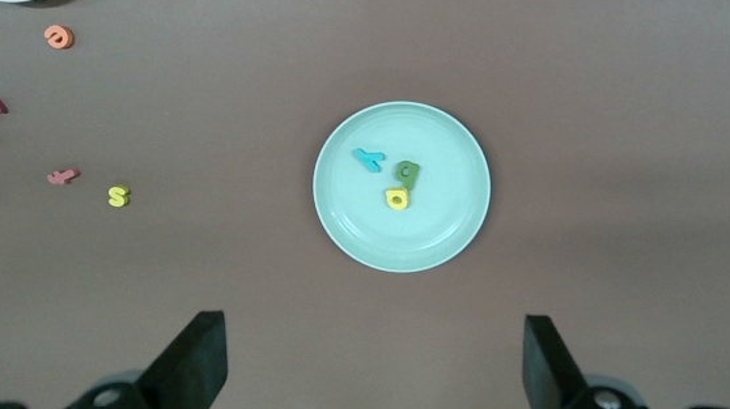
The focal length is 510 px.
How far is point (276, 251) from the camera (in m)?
0.61
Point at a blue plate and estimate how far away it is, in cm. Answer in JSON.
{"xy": [411, 228], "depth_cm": 59.5}
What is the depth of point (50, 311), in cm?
63.6
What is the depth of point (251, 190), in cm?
59.8
